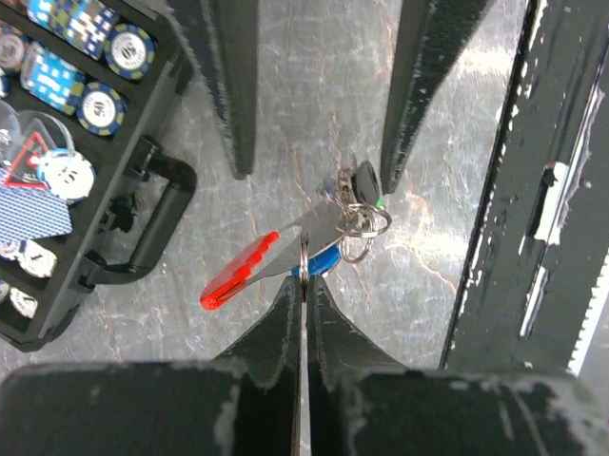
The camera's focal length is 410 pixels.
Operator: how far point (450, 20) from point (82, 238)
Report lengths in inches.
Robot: 13.9 in
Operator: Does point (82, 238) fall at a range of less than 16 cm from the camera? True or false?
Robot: false
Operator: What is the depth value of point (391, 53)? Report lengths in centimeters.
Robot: I'd estimate 34.8 cm.
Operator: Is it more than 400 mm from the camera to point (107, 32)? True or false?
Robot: false
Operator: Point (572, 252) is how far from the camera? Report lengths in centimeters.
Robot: Point (572, 252) sits about 36.9 cm away.
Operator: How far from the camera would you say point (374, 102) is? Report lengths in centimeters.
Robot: I'd say 36.0 cm.
